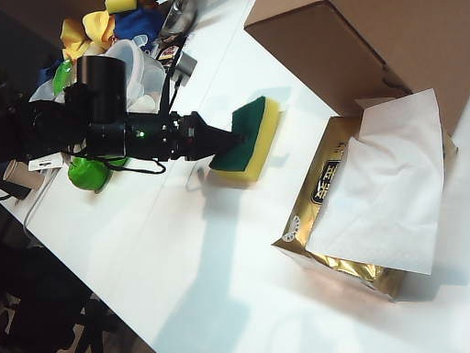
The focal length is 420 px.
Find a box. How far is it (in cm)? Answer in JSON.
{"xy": [353, 50], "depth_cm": 28.8}
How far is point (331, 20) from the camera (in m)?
0.27
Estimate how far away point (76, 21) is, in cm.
138.0
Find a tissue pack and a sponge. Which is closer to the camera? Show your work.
Tissue pack: at (382, 279), depth ~ 30.9 cm
Sponge: at (255, 119), depth ~ 53.1 cm
Comparison: 30.9 < 53.1
Closer: tissue pack
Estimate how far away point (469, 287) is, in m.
0.29
